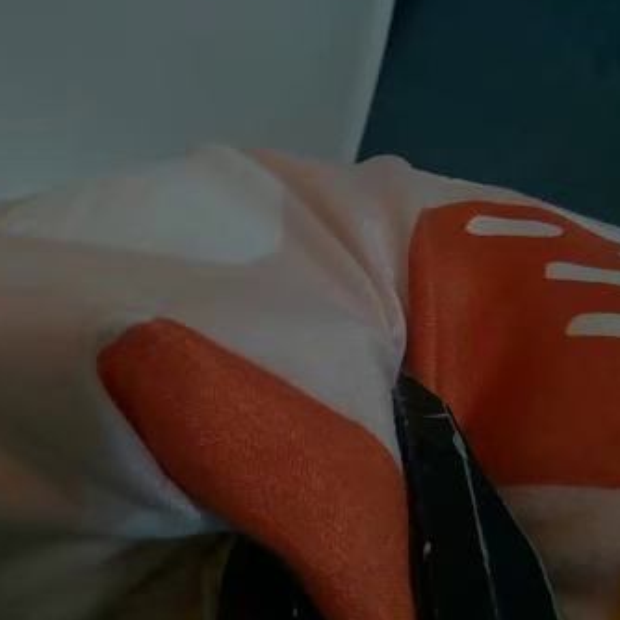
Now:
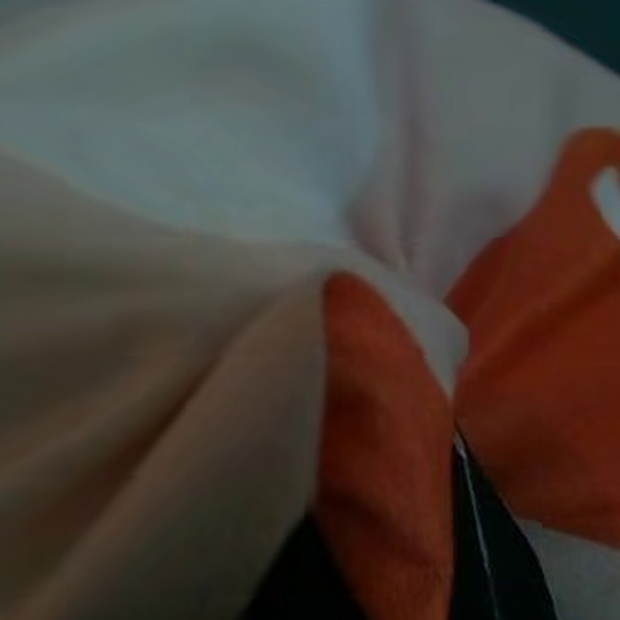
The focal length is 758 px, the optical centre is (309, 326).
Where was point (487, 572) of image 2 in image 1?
on the gripper
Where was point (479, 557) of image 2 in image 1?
on the gripper
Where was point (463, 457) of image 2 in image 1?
on the gripper
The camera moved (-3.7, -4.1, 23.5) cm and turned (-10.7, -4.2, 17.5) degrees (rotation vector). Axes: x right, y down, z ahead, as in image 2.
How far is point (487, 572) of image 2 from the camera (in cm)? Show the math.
Same point in image 1: it moves with the camera, so can't triangulate
Depth: about 6.9 cm
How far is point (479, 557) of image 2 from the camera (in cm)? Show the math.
Same point in image 1: it moves with the camera, so can't triangulate
Depth: about 7.0 cm
